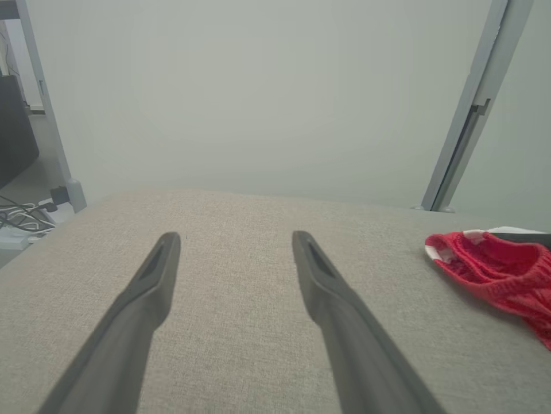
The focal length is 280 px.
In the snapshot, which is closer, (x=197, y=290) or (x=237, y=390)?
(x=237, y=390)

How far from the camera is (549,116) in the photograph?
2.042 ft

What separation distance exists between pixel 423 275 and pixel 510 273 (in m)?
0.067

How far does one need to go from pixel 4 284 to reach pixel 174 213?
0.656 ft

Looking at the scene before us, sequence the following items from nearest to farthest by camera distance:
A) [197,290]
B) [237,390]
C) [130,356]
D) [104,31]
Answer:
1. [130,356]
2. [237,390]
3. [197,290]
4. [104,31]

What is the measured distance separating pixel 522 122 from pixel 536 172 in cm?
12.7

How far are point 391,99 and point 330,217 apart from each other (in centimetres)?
35.7

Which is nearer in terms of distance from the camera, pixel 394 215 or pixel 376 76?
pixel 394 215

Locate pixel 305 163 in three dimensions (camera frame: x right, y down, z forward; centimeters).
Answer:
(6.9, -10.2, 67.6)

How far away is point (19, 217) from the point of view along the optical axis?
987 mm

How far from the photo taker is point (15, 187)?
45.91 inches

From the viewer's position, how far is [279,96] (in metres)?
0.604

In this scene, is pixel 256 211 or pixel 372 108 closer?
pixel 256 211

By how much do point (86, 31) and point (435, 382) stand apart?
0.756m

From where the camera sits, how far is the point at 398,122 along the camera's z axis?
633 mm

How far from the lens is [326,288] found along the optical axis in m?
0.077

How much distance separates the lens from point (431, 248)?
313 mm

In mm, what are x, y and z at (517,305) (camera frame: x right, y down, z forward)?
(190, 78, 241)

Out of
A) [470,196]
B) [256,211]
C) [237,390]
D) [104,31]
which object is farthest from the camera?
[470,196]

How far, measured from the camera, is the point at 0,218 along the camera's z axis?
93.6 centimetres

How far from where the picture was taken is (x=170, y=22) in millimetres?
523

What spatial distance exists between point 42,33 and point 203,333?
696 millimetres

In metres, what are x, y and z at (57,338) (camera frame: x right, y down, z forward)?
(-0.171, 0.104, 0.200)
